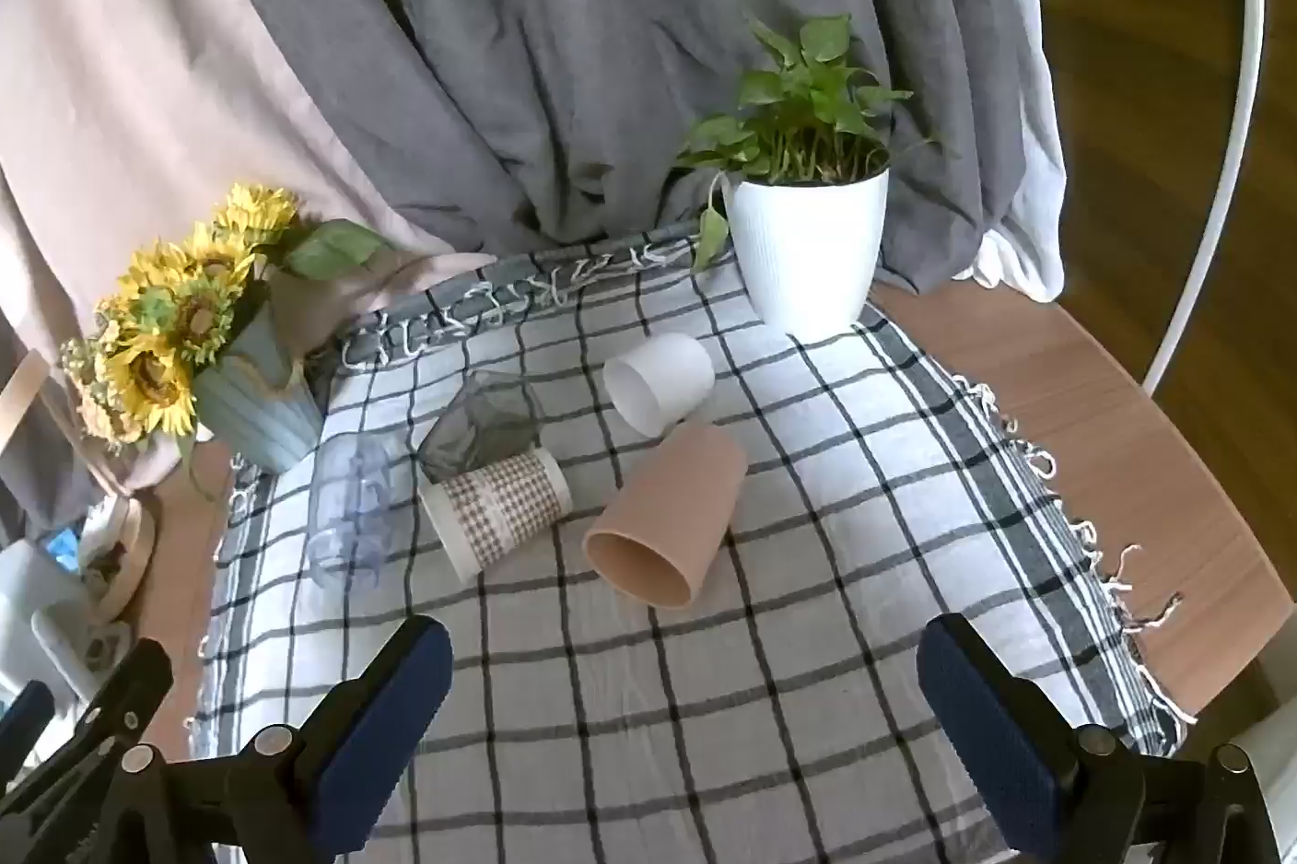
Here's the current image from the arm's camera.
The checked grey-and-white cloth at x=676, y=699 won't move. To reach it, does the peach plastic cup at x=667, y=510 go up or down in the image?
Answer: down
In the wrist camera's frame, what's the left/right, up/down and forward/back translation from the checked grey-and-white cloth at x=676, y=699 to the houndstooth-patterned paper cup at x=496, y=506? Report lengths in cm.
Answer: left by 11.5, up by 10.9 and forward by 4.1
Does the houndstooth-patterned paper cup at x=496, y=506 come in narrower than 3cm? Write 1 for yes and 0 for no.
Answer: 0
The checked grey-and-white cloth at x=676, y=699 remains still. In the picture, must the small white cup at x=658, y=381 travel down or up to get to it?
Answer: down
